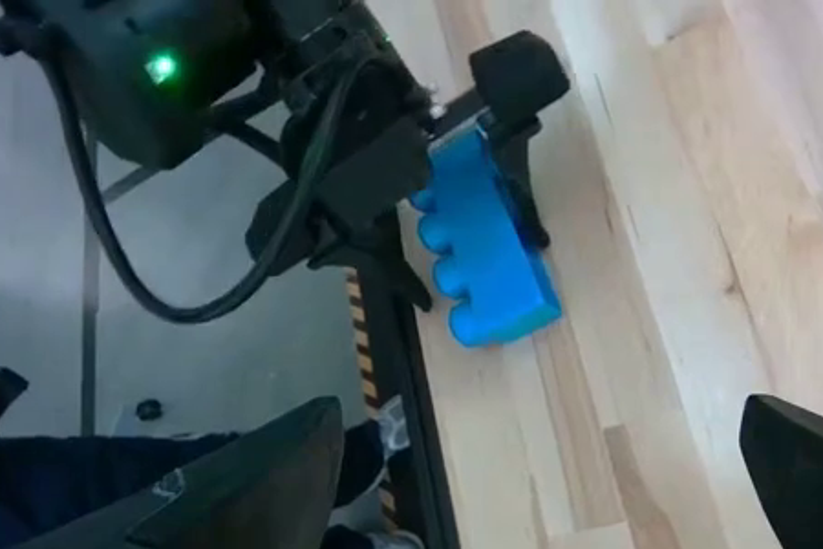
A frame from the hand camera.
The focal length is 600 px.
* **the blue block horizontal side vs hand:** left
* **the blue block distance from lens:** 0.326 m
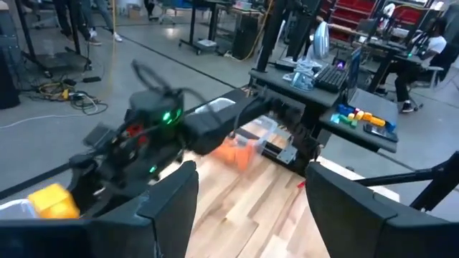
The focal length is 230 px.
* **the yellow plastic block at (51, 200) horizontal side vs hand:** left
* **the yellow plastic block at (51, 200) distance from lens:** 0.281 m
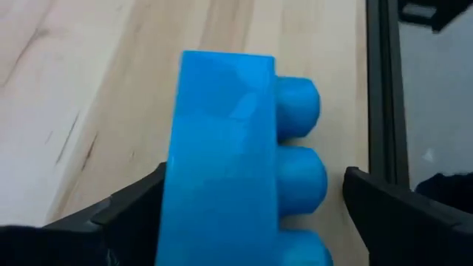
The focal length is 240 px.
* **the blue block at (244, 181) distance from lens:** 0.078 m
